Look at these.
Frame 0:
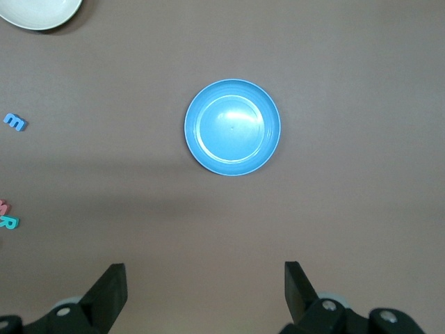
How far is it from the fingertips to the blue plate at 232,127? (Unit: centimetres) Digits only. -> 43.1
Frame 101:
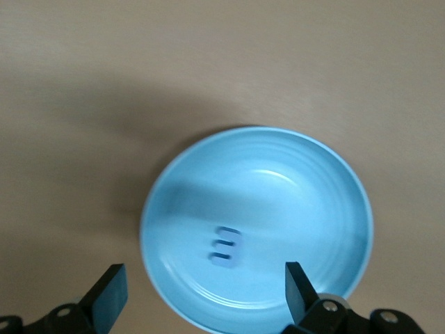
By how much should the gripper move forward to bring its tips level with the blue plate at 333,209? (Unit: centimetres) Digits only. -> 7.7
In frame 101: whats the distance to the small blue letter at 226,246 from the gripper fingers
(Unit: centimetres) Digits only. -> 8.2
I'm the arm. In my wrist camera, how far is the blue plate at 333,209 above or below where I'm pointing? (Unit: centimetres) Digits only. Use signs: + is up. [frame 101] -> 1.4
